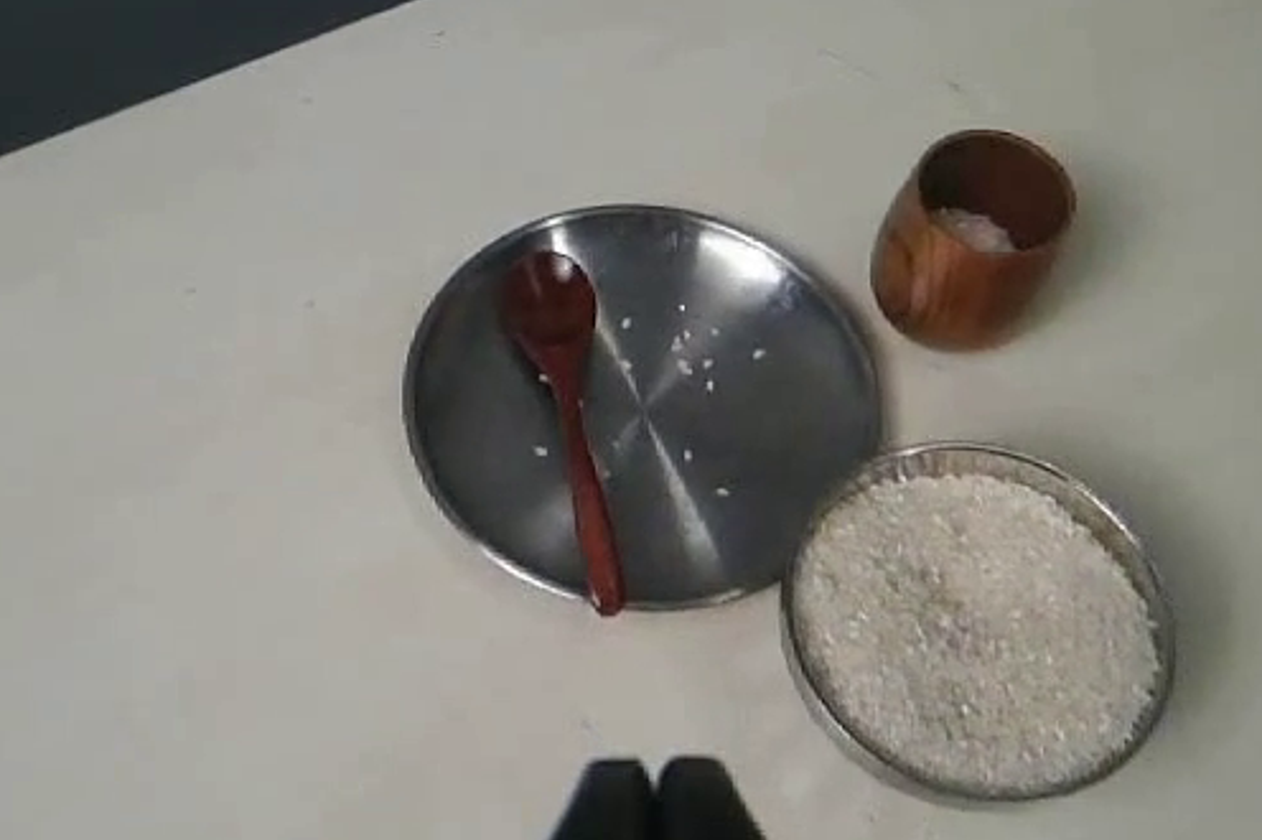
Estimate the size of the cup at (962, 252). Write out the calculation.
Physical size ~ 9.2 cm
Opposite edges: (919, 339), (1019, 138)
Size in the image = sqrt((1019 - 919)**2 + (339 - 138)**2) = 225 px
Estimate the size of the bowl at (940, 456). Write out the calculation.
Physical size ~ 14.1 cm
Opposite edges: (782, 623), (1174, 623)
Size in the image = 1174 - 782 = 392 px
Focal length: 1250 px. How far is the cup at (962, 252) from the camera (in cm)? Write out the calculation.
Distance from the camera = focal length * physical size / size in the image = 1250 * 9.2 / 225 = 51.1 cm
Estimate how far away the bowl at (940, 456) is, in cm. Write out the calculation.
Distance from the camera = focal length * physical size / size in the image = 1250 * 14.1 / 392 = 45.0 cm
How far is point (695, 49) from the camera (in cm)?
65.6
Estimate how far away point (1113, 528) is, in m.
0.47
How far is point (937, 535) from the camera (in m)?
0.48
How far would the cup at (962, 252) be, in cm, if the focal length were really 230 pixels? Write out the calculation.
Distance from the camera = focal length * physical size / size in the image = 230 * 9.2 / 225 = 9.4 cm
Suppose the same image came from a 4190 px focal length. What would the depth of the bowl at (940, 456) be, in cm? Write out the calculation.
Distance from the camera = focal length * physical size / size in the image = 4190 * 14.1 / 392 = 150.7 cm
